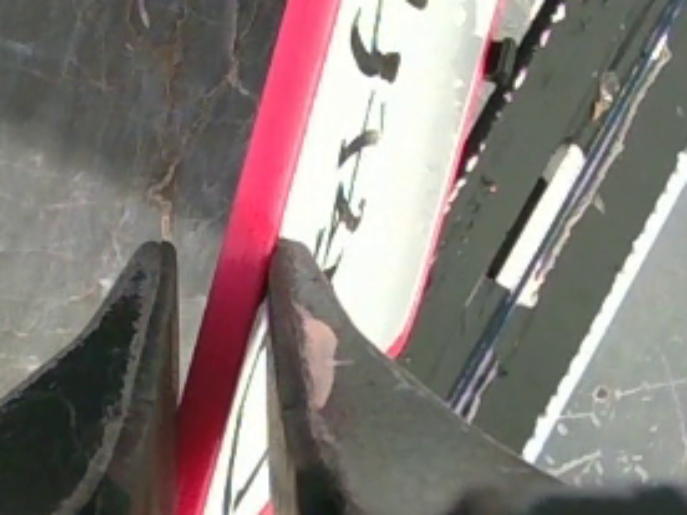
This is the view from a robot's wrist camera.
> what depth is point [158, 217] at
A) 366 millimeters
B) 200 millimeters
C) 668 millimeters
A)
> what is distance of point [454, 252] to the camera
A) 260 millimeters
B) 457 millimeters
B)
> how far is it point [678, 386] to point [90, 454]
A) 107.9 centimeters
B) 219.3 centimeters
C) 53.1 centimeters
C)
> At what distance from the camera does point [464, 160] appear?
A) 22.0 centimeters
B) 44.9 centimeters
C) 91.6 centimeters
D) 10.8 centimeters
B)
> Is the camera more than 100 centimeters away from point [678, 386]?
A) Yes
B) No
B)
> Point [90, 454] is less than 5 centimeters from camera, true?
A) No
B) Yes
A)
